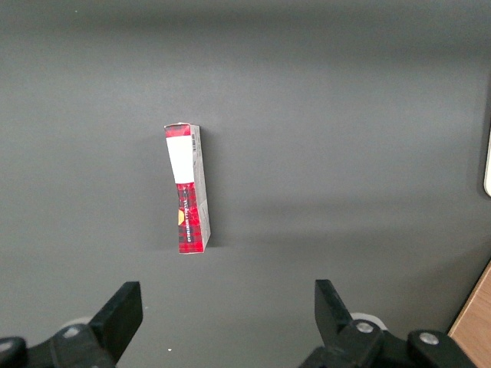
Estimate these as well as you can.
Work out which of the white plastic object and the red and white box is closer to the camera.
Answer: The red and white box is closer to the camera.
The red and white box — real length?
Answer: Maybe 21.3 cm.
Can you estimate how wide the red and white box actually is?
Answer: Roughly 4.5 cm.
